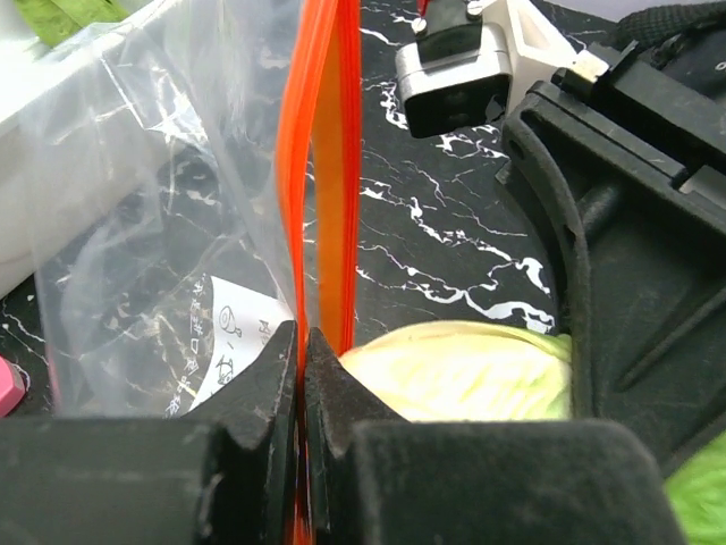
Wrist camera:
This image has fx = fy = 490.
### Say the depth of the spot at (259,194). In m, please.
about 0.364m

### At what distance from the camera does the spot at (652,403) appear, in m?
about 0.145m

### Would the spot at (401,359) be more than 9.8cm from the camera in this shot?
yep

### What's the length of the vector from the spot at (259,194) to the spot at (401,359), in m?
about 0.241m

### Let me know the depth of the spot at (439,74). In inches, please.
about 7.3in

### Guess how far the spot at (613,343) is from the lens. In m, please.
about 0.149m

